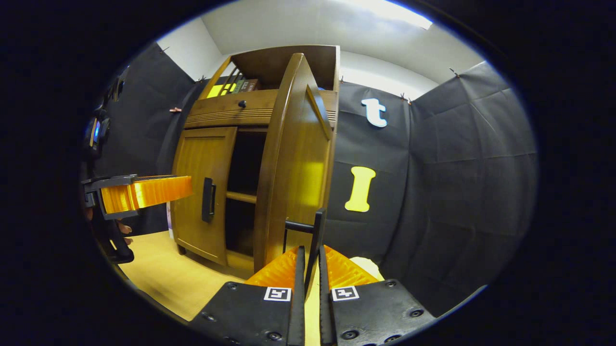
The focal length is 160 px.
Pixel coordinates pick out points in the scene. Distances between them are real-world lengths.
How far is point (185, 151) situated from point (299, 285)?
57.1 cm

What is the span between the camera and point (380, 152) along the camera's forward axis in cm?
91.7

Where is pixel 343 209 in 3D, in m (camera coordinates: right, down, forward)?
(0.217, 0.233, 0.920)

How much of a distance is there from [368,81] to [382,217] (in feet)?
4.221

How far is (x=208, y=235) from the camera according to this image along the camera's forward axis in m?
0.385

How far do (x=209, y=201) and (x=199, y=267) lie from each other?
384mm

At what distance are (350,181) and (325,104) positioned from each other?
0.632m

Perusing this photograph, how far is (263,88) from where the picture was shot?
76.6cm

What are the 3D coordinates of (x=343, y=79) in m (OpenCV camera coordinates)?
(0.294, -0.930, 1.032)

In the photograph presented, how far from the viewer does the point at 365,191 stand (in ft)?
3.011

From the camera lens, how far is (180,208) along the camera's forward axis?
0.392 metres

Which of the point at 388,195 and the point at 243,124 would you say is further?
the point at 388,195

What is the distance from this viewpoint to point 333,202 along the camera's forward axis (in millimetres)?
921

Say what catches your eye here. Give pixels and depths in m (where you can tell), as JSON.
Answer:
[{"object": "pale wooden floor", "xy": [168, 274]}, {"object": "shoe cabinet", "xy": [216, 120], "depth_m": 0.401}]

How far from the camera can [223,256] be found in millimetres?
380

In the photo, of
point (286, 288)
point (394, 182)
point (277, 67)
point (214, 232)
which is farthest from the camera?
point (394, 182)

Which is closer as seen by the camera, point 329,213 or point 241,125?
point 241,125

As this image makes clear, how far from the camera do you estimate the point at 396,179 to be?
3.001 feet
